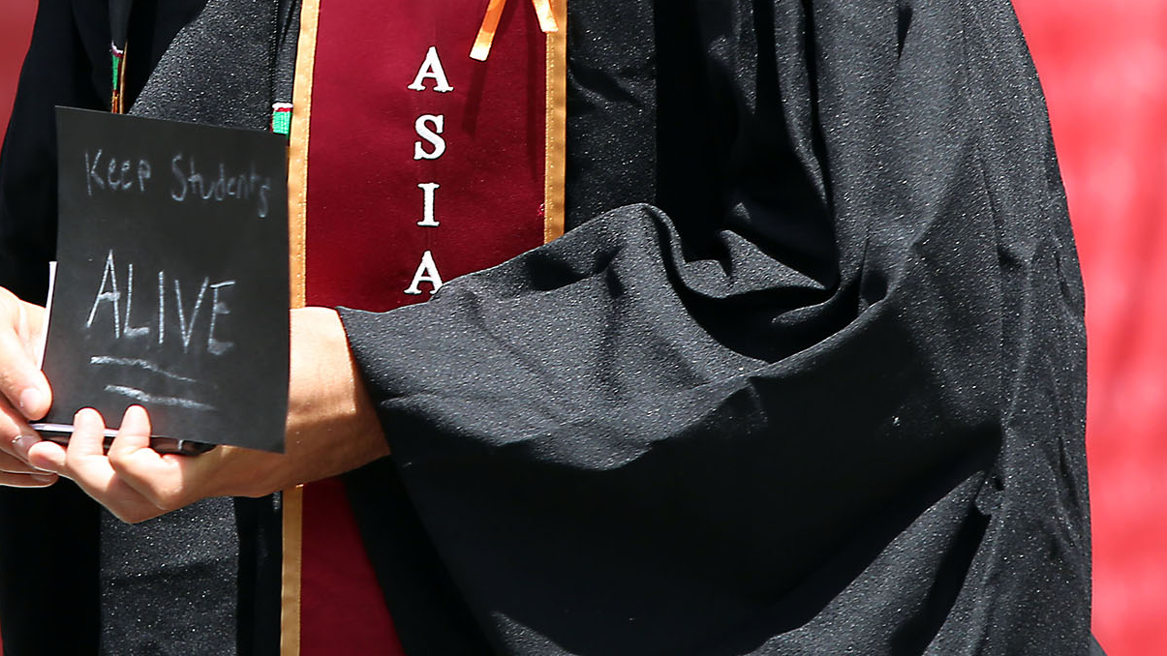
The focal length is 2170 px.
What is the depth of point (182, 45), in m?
1.17
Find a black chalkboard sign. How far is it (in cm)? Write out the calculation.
Pixel: (170, 280)
Edges: (150, 120), (191, 448)
Span in the image = √((191 - 150)² + (448 - 120)²) = 331 px
Physical span ≈ 14.7 cm
Depth = focal length × physical span / span in the image = 2170 × 14.7 / 331 = 96.4 cm
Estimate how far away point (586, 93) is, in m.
1.11
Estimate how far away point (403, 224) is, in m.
1.11
